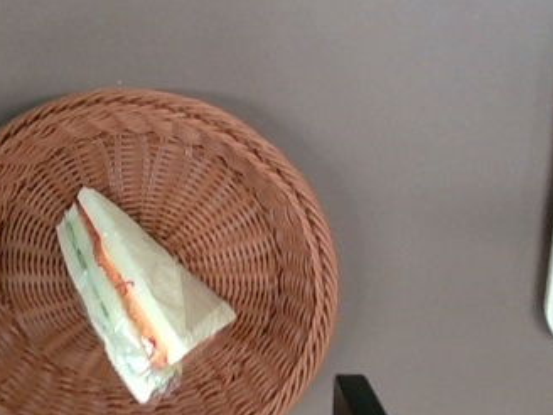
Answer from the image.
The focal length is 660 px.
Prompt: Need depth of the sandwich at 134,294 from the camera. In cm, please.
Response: 41.8 centimetres

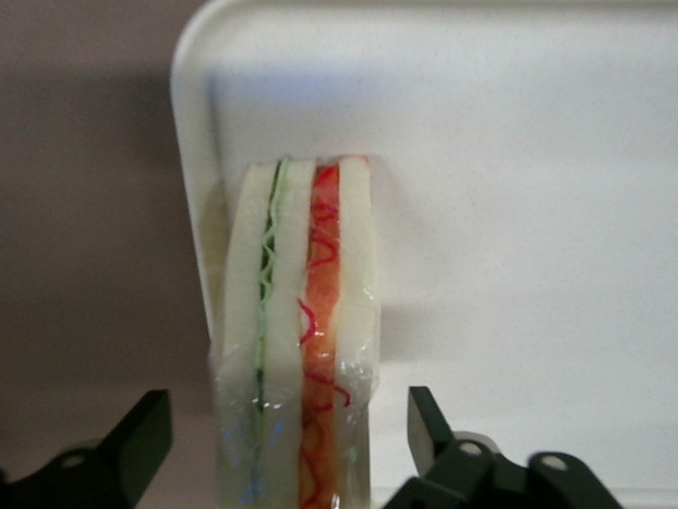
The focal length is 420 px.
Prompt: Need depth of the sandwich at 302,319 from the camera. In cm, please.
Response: 13.0 centimetres

